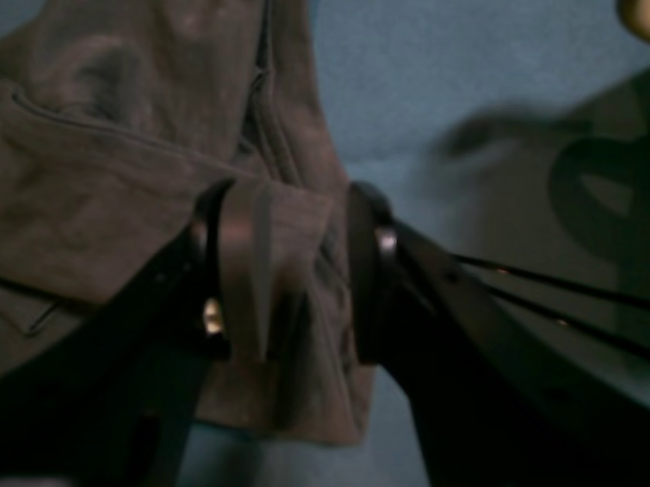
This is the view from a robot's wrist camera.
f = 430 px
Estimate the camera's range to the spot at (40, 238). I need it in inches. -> roughly 6.3 inches
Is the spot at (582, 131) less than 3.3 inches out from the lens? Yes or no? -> no
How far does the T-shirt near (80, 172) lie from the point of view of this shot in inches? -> roughly 5.9 inches
